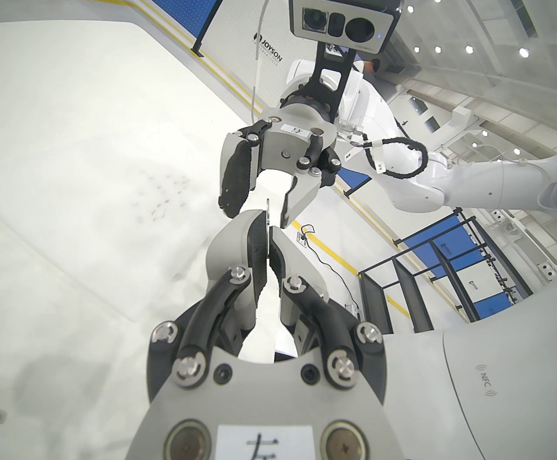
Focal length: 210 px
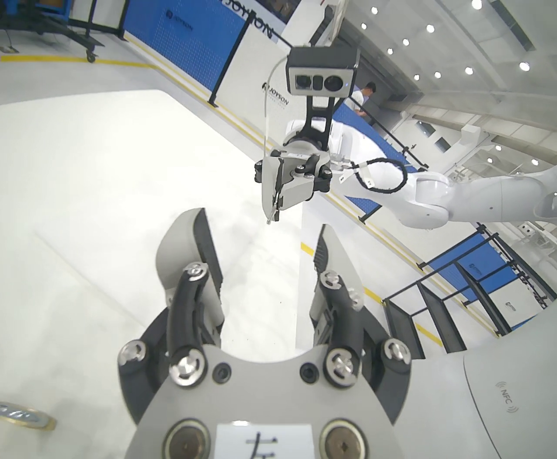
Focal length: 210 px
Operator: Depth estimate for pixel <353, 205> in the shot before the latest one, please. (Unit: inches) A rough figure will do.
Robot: 144 inches.
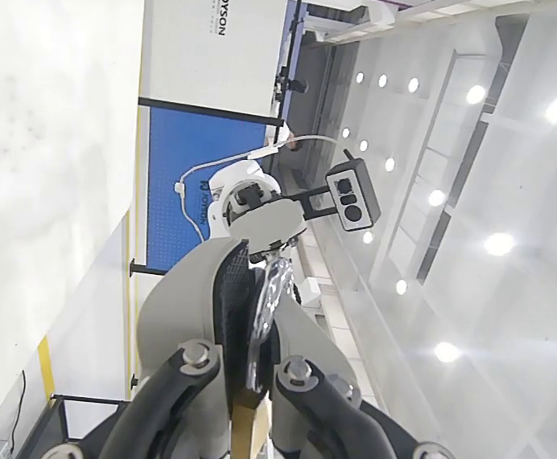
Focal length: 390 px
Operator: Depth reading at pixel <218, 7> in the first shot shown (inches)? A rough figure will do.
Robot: 84 inches.
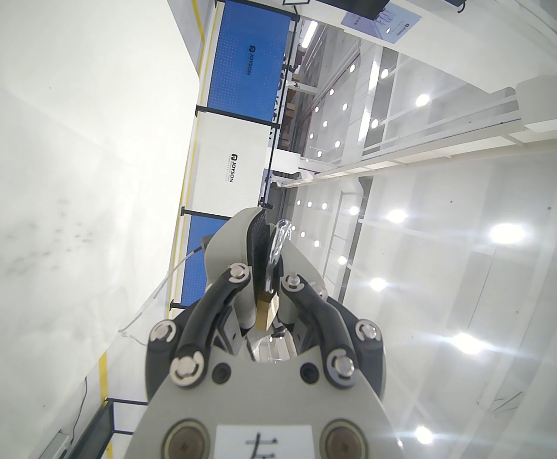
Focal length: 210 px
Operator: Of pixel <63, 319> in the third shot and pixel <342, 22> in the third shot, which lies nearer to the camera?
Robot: Pixel <63, 319> in the third shot.
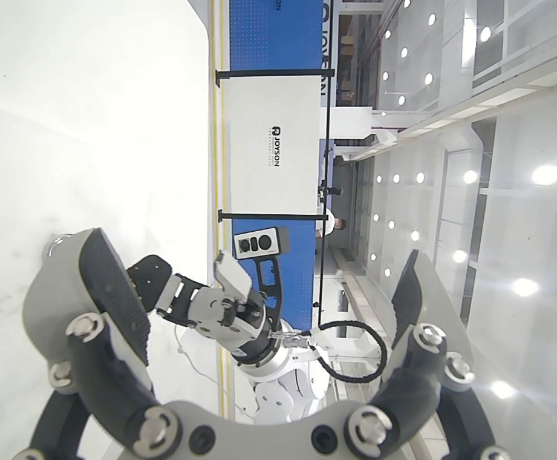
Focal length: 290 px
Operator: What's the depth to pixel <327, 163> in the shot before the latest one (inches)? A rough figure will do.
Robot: 456 inches.
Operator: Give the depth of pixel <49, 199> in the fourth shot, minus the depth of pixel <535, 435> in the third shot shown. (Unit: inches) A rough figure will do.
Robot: -280 inches.
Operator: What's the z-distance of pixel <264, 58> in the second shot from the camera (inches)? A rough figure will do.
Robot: 97 inches.
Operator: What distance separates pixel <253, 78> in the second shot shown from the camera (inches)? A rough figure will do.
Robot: 103 inches.
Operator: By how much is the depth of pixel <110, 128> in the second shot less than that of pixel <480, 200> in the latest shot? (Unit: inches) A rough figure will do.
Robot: 332 inches.
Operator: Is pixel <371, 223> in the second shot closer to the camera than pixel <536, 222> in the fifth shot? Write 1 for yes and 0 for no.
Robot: 1
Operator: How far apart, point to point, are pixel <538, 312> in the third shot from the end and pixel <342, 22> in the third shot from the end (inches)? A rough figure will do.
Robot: 383 inches.
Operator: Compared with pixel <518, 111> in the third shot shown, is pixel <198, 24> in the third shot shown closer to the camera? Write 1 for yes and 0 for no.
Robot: 1
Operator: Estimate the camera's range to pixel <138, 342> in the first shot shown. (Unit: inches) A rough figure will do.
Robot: 8 inches.
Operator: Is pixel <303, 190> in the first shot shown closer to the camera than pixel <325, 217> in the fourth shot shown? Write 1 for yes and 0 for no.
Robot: 1
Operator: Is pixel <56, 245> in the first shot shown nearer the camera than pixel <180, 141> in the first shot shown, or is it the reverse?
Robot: Pixel <56, 245> in the first shot shown.
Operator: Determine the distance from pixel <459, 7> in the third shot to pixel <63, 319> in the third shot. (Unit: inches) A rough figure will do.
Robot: 428 inches.
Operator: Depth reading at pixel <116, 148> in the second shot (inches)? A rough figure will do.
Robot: 14 inches.
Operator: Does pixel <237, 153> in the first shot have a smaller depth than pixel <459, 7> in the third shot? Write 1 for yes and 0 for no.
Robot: 1
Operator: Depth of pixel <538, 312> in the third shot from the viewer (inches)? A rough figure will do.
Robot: 308 inches.
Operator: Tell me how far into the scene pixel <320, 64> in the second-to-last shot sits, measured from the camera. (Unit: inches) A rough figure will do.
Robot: 453 inches.
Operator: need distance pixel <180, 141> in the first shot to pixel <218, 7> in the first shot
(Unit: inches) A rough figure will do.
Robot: 115 inches.
